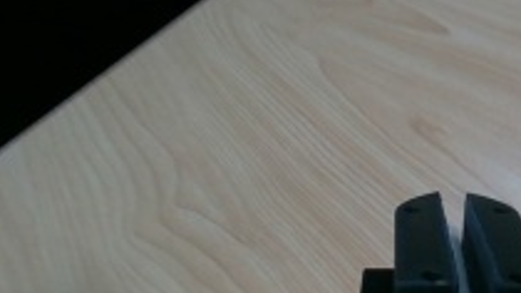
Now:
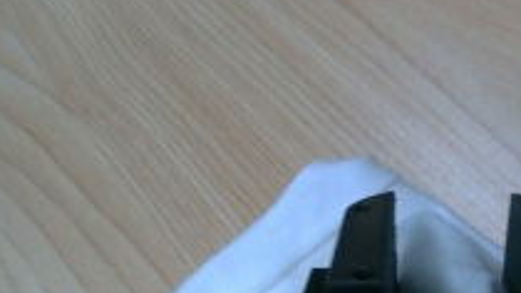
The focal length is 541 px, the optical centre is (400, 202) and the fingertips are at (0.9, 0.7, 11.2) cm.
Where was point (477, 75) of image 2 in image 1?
out of view
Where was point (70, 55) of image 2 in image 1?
[239, 199]
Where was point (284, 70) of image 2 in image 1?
[392, 201]
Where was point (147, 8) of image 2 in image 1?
[290, 159]
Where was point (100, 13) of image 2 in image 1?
[257, 166]
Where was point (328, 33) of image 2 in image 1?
[424, 168]
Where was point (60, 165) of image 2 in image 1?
[236, 282]
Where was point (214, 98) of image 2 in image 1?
[342, 225]
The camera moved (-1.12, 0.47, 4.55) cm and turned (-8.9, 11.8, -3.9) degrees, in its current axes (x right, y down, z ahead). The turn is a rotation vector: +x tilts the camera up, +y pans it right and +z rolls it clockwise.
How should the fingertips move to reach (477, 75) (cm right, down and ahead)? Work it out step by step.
Same point in image 1: out of view, so can't triangulate
Depth by eye ≈ 15.6 cm
Right of the camera = (x − centre x) × depth / focal length = (477 − 400) × 15.6 / 541 = 2.2 cm
Down from the camera = (y − centre y) × depth / focal length = (75 − 202) × 15.6 / 541 = -3.7 cm
Offset = (right, down, depth) − fingertips = (2.2, -3.7, 15.6) − (0.9, 0.7, 11.2) = (1.3, -4.4, 4.4) cm
Between the fingers? no
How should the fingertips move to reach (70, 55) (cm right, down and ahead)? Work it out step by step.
Same point in image 1: (239, 199)
Lens distortion: small
Without the rotation = (239, 199) rotated by (8.9, -11.8, 3.9) degrees = (108, 94)
Shift in y = 94 − 55 = 39 px
Pixels from centre = 94 − 202 = -108 px
Depth = (focal length × move down − pixels from centre × move ahead) / shift = (541 × 0.47 − (-108) × 4.55) / 39 = (254.27 − (-491.4)) / 39 = 745.67 / 39 = 19.1 cm
Right of the camera = (x − centre x) × depth / focal length = (70 − 400) × 19.1 / 541 = -11.7 cm
Down from the camera = (y − centre y) × depth / focal length = (55 − 202) × 19.1 / 541 = -5.2 cm
Offset = (right, down, depth) − fingertips = (-11.7, -5.2, 19.1) − (0.9, 0.7, 11.2) = (-12.6, -5.9, 7.9) cm
Between the fingers? no
